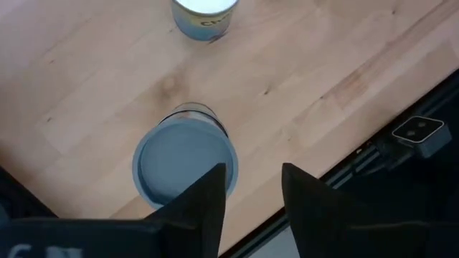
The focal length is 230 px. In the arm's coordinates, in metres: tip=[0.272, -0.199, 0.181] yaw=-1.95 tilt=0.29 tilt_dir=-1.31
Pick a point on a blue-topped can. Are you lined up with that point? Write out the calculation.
Blue-topped can: pixel (182, 161)
Going straight down, the gripper lands at: (229, 147)
Offset right in the image ~ -0.031 m
Offset up in the image ~ -0.008 m
Image right, in the arm's axes = (cos(yaw), sin(yaw)) = (cos(-1.95), sin(-1.95)) = (-0.370, -0.929)
Image up, in the arm's axes = (-sin(yaw), cos(yaw)) = (0.929, -0.370)
Move = offset right * image right + offset up * image up = -0.031 * (-0.370, -0.929) + (-0.008) * (0.929, -0.370) = (0.004, 0.032) m
Target = tip + move = (0.272, -0.199) + (0.004, 0.032) = (0.276, -0.167) m
Length of the move = sqrt(0.004**2 + 0.032**2) = 0.032 m
Lined up (within 0.02 m)? 0.032 >= 0.02, so no
